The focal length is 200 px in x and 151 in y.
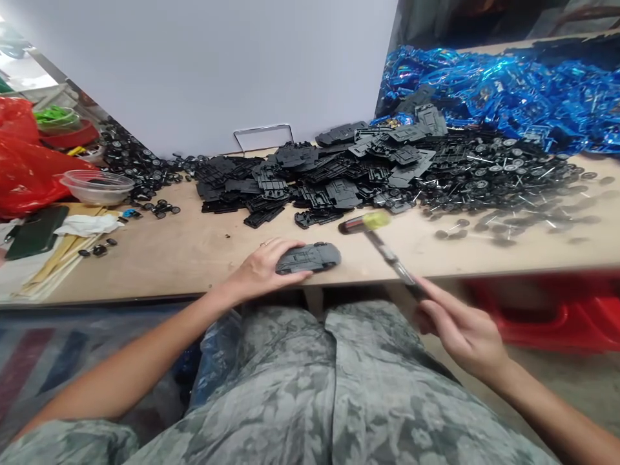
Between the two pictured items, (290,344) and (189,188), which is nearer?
(290,344)

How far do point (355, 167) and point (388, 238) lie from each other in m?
0.217

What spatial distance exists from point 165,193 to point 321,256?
47.5 centimetres

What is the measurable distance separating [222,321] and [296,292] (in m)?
0.303

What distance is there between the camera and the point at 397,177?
1.368ft

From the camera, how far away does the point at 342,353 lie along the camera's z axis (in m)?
0.238

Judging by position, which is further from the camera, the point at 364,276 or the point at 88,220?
the point at 88,220

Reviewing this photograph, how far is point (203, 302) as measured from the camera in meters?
0.276

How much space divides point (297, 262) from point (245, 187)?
0.925 feet

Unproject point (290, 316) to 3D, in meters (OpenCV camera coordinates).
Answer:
(-0.042, 0.243, 0.439)

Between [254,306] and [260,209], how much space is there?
0.271 meters

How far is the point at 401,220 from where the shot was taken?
410 millimetres

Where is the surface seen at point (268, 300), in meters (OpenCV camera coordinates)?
(-0.088, 0.194, 0.431)

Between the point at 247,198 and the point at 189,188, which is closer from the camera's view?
the point at 247,198

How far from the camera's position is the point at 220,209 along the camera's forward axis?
464 mm

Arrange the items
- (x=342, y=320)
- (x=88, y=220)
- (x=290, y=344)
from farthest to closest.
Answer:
(x=88, y=220), (x=342, y=320), (x=290, y=344)

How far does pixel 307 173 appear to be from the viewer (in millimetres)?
452

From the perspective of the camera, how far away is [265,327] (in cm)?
41.9

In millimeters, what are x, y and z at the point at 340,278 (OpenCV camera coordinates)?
(51, 105, 344)

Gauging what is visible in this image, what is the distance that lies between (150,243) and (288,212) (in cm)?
31.7

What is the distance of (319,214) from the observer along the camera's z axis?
41.6 centimetres

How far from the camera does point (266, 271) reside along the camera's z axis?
0.288 m

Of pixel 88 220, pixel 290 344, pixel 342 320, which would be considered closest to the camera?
pixel 290 344
